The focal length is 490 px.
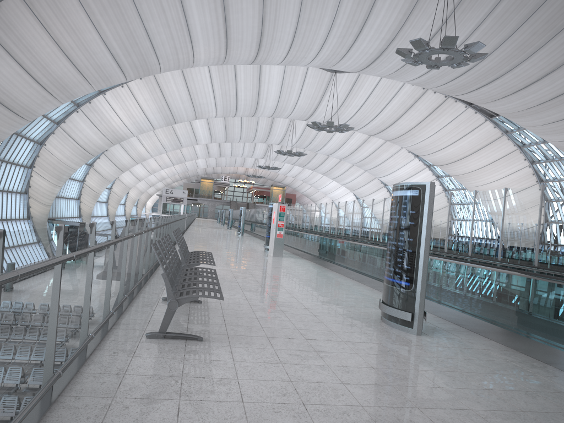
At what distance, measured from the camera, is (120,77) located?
2936 cm

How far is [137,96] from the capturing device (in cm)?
4124

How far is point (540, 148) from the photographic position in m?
43.7

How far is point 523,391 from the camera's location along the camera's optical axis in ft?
13.5

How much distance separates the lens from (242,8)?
996 inches

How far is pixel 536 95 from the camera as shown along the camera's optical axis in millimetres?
31303

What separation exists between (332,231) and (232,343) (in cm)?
1534

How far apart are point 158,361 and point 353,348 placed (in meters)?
2.03

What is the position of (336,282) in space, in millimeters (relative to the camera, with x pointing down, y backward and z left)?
(1559, -10759, -1207)

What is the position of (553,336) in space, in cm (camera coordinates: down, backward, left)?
(133, -523, -290)

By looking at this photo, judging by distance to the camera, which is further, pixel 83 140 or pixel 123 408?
pixel 83 140

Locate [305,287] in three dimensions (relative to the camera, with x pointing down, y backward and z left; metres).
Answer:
(1.46, -9.42, -0.45)

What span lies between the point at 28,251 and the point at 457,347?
4621 mm

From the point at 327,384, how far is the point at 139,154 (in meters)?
62.0

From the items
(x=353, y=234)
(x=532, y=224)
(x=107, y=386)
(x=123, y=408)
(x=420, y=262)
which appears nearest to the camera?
(x=123, y=408)

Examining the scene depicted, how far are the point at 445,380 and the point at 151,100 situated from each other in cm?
4155

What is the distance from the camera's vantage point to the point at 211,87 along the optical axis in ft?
139

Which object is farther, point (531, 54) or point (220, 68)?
point (220, 68)

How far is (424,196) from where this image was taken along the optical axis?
237 inches

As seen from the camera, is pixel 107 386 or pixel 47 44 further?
pixel 47 44

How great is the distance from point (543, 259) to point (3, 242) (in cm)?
768

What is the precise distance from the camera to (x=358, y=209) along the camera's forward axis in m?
16.8

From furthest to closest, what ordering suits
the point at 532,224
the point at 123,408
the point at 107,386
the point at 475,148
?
the point at 475,148, the point at 532,224, the point at 107,386, the point at 123,408
